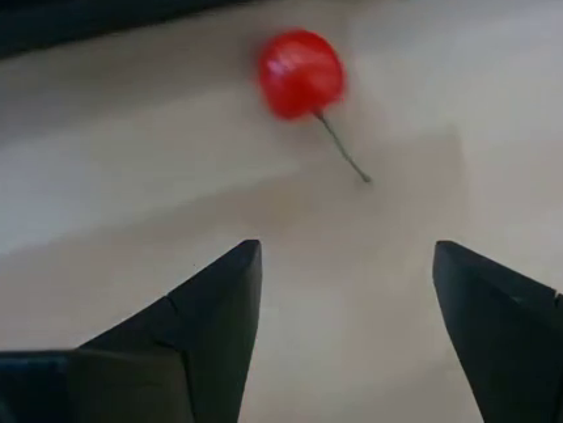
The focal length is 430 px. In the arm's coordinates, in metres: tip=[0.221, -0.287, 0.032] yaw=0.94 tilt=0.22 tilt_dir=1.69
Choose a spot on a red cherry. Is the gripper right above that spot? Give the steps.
Red cherry: pixel (301, 76)
Spot straight below the gripper: (331, 218)
Gap right in the image ~ -0.013 m
Gap up in the image ~ 0.046 m
Image right, in the arm's axes = (cos(yaw), sin(yaw)) = (cos(0.94), sin(0.94)) = (0.590, 0.808)
Image up, in the arm's axes = (-sin(yaw), cos(yaw)) = (-0.808, 0.590)
Move = gap right * image right + gap up * image up = -0.013 * (0.590, 0.808) + 0.046 * (-0.808, 0.590) = (-0.045, 0.017) m
Target = tip + move = (0.221, -0.287) + (-0.045, 0.017) = (0.176, -0.270) m
Length of the move = sqrt((-0.045)**2 + 0.017**2) = 0.048 m
Lined up (within 0.02 m)? 0.048 >= 0.02, so no
